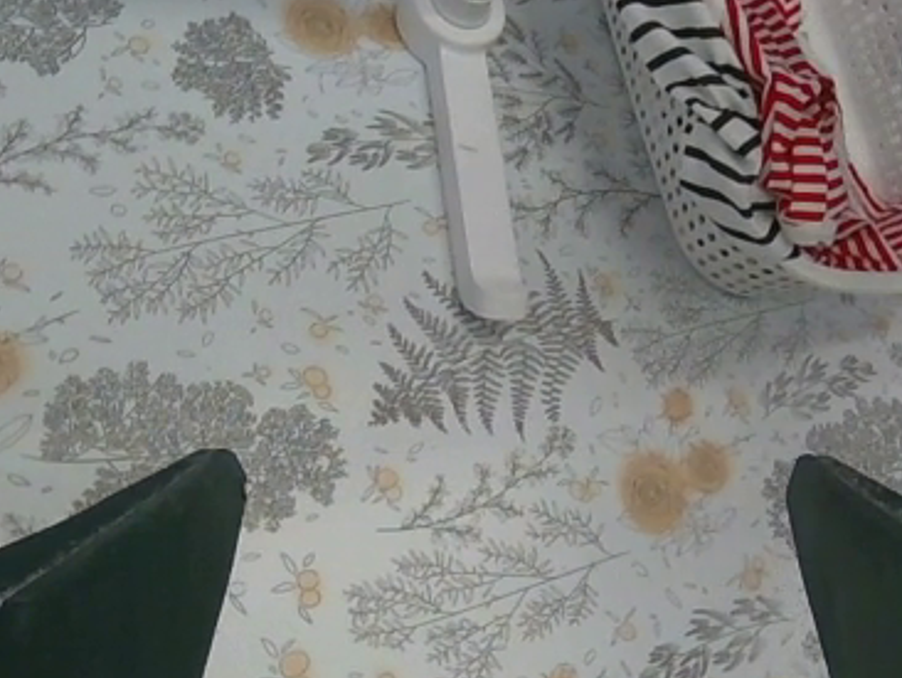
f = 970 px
- Along the approach direction, how far must the gripper still advance to reach the red-and-white striped garment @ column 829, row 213 (cm)?
- Close to 29.1 centimetres.
- How far to the side of the end effector does the red-and-white striped garment lie (cm)?
- From here, 15.6 centimetres right.
